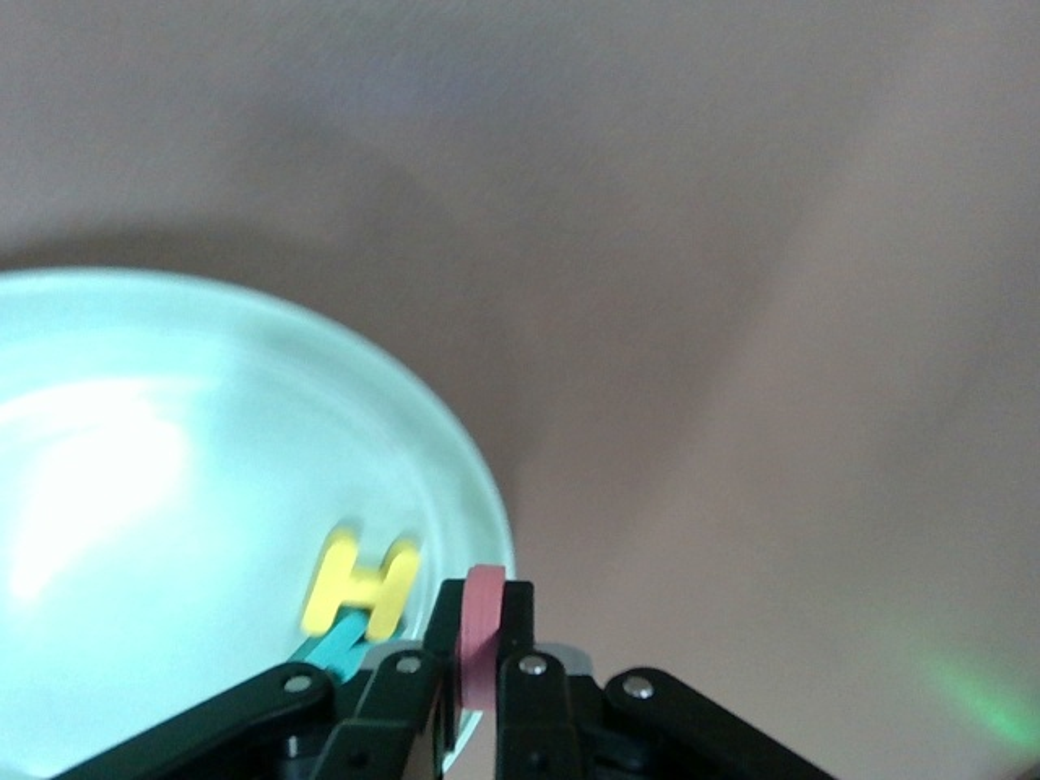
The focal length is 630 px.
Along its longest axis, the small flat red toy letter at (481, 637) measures 3 cm.
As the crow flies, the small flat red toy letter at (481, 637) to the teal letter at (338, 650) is 9 cm.
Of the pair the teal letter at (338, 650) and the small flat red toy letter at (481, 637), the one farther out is the teal letter.
